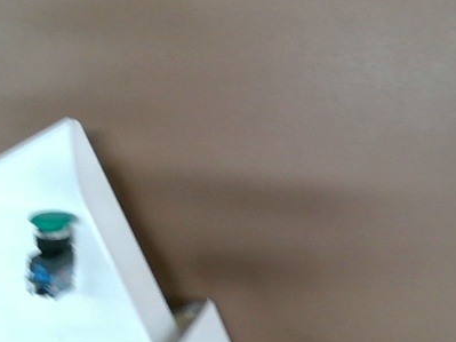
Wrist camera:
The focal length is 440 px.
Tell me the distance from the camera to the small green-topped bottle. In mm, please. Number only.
415
